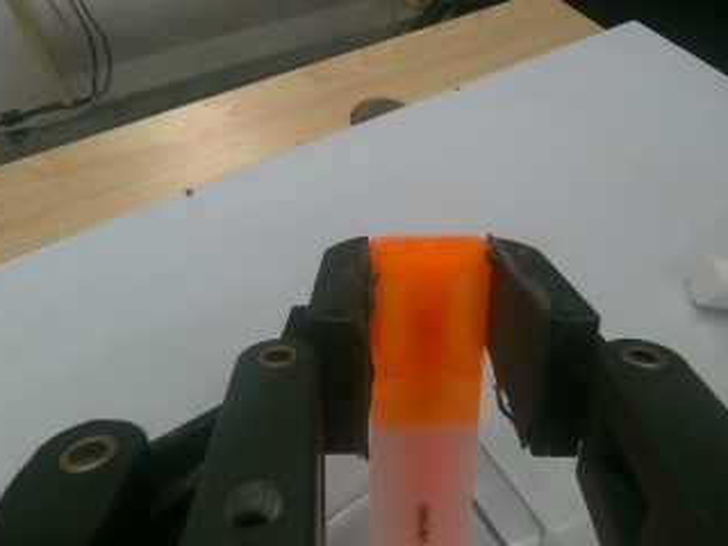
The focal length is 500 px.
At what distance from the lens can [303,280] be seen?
25.9 cm

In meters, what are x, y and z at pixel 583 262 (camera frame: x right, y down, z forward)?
(0.122, -0.006, 0.271)

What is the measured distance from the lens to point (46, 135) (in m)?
1.312

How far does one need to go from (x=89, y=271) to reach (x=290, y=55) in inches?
58.16

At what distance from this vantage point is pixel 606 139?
1.088ft

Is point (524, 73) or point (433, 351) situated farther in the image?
point (524, 73)

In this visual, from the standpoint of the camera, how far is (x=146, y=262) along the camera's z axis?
0.862 ft

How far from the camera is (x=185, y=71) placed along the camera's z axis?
1.490 meters

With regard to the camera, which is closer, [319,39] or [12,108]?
[12,108]

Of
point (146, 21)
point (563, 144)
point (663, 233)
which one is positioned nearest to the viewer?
point (663, 233)

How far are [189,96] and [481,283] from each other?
1.515m

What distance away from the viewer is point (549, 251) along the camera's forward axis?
0.275 m

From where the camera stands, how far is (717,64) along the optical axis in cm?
44.9

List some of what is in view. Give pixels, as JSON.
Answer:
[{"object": "orange highlighter", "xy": [424, 376]}]

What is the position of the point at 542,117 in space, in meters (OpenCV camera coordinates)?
(0.126, -0.109, 0.343)

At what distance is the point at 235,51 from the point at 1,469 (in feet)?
5.189

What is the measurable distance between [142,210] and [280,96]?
15.0cm

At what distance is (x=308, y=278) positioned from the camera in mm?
260
